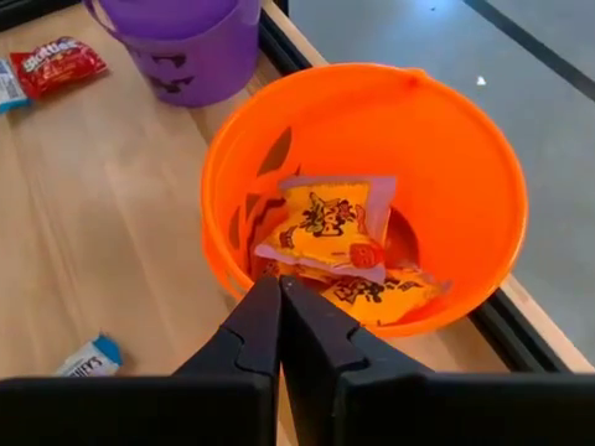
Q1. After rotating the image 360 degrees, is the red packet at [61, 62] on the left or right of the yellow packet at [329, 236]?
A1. left

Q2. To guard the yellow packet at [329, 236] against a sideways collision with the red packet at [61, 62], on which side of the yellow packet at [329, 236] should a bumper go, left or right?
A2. left

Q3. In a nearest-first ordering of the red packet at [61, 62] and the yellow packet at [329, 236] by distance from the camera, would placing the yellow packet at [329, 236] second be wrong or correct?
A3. wrong

